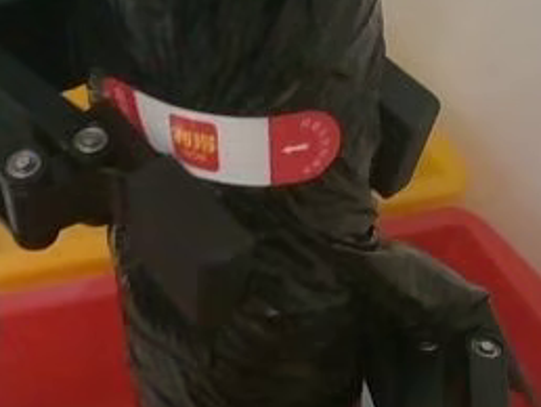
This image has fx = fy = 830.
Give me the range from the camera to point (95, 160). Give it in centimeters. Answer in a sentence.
I'd estimate 11.2 cm.
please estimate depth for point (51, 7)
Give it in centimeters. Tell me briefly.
Close to 12.3 cm.
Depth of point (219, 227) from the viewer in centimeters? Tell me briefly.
Around 11.7 cm.
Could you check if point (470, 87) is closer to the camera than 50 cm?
yes
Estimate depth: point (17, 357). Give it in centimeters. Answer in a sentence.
It's 28.7 cm away.
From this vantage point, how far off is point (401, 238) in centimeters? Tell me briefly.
Depth: 33.3 cm.
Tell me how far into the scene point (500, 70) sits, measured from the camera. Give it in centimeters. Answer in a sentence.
I'd estimate 36.7 cm.
